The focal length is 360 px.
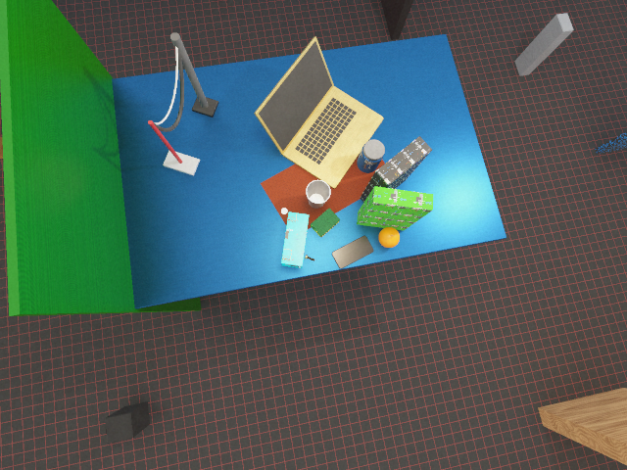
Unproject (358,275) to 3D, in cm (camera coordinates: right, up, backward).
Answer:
(27.1, -24.8, -221.8)

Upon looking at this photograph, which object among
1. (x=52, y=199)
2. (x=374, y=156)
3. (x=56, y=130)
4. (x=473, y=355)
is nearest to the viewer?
(x=52, y=199)

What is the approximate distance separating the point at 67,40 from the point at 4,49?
33.0 centimetres

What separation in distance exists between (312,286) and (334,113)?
43.64 inches

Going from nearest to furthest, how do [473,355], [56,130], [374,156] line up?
[56,130]
[374,156]
[473,355]

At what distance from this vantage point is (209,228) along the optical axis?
1.308m

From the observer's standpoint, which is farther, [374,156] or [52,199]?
[374,156]

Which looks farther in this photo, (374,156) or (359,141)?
(359,141)

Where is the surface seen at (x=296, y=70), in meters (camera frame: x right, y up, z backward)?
(-0.059, 0.560, -1.244)

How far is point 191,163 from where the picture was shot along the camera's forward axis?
4.386ft

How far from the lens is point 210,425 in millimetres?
2010

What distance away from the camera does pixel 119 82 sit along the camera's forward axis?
4.595 feet

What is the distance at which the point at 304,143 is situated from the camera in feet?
4.522

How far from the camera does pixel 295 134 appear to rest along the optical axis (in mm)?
1373

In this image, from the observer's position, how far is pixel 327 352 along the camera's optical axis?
2119mm

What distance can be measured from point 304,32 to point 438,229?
1.895 metres

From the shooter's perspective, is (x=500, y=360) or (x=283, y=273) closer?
(x=283, y=273)

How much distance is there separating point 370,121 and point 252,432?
173.8 centimetres

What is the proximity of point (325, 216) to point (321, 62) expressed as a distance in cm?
56.4

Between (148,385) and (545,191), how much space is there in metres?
2.715

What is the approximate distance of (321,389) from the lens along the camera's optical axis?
81.83 inches

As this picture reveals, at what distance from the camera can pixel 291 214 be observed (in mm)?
1261

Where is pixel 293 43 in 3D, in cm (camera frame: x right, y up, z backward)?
(-13.8, 132.0, -251.0)
